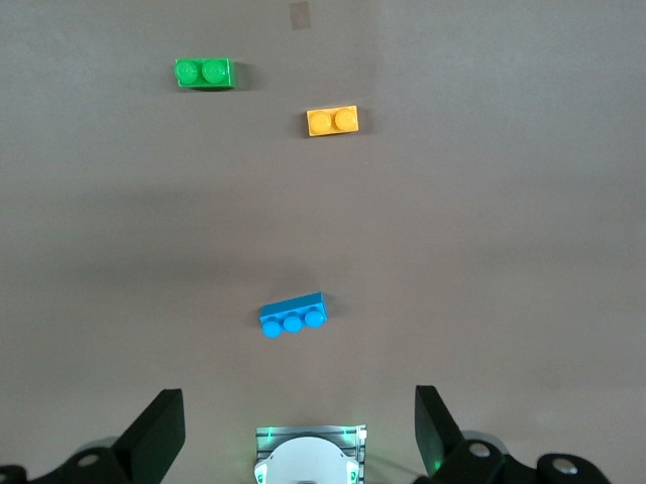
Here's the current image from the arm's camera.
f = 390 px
Taking the yellow block @ (333, 120) as reference, the green brick @ (194, 73) appears on the left side in the photo.
As viewed by the camera, the blue brick @ (301, 312) sits, relative to the gripper fingers, on the left.
In this shot, the vertical image direction of the yellow block @ (333, 120) with respect to the blue brick @ (301, 312) is up.
